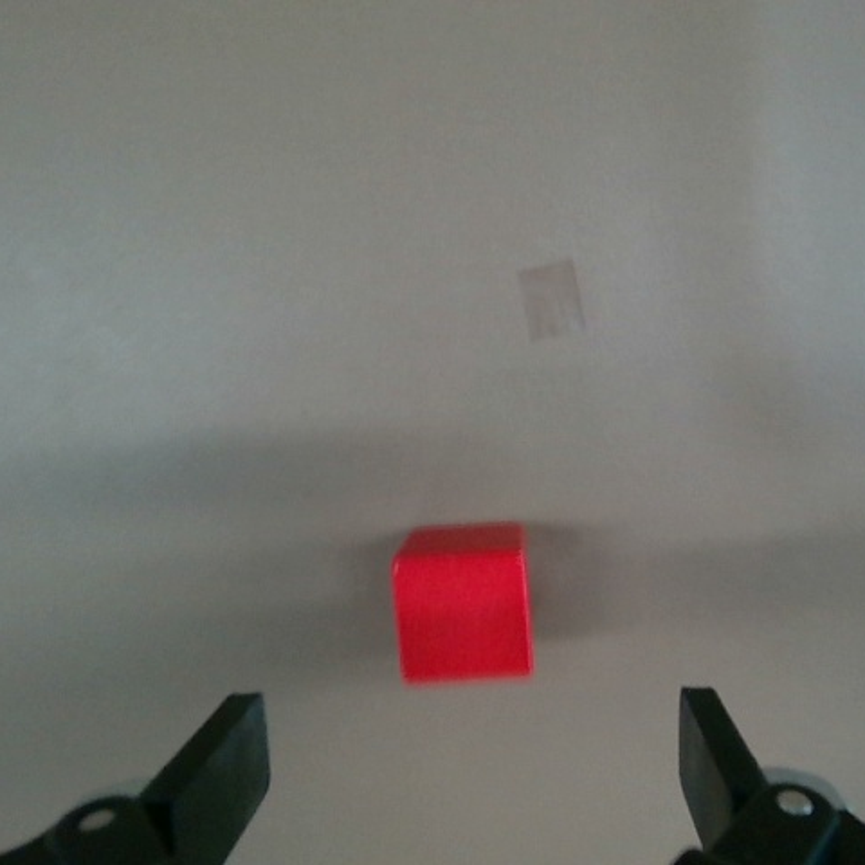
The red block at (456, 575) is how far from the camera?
25.8cm.
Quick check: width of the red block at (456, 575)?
5.0cm.
